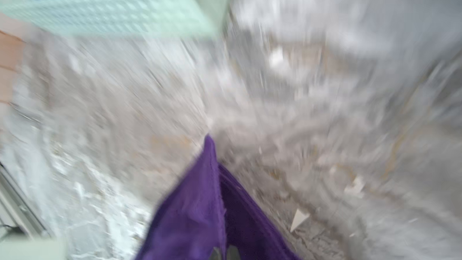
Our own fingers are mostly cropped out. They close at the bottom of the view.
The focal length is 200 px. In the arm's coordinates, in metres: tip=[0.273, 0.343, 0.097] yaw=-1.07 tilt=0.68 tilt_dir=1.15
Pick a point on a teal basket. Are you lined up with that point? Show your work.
Teal basket: at (176, 6)
Where the gripper would land, going straight down: (263, 215)
Offset right in the picture ≈ -0.052 m
Offset up in the picture ≈ 0.156 m
Picture right, in the arm's axes = (cos(yaw), sin(yaw)) = (cos(-1.07), sin(-1.07)) = (0.480, -0.877)
Picture up, in the arm's axes = (-sin(yaw), cos(yaw)) = (0.877, 0.480)
Move = offset right × picture right + offset up × picture up = -0.052 × (0.480, -0.877) + 0.156 × (0.877, 0.480) = (0.112, 0.120) m
Target = tip + move = (0.273, 0.343) + (0.112, 0.120) = (0.385, 0.463) m
Distance to move = √(0.112² + 0.120²) = 0.164 m
Lined up (within 0.02 m)? 0.164 ≥ 0.02, so no
